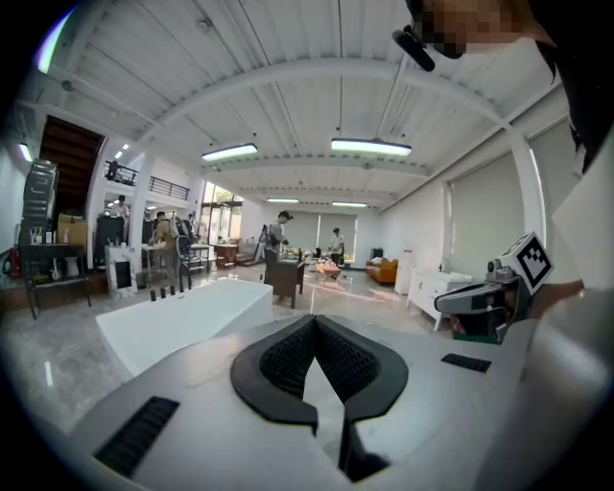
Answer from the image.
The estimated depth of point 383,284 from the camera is 405 centimetres.
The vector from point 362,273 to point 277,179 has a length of 444 centimetres.
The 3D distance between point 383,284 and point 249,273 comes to 402 centimetres.
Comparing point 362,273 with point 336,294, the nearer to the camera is point 336,294.
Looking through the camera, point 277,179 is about 401 centimetres away.
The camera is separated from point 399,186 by 363 centimetres.
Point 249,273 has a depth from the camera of 408 centimetres.
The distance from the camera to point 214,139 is 203 centimetres.
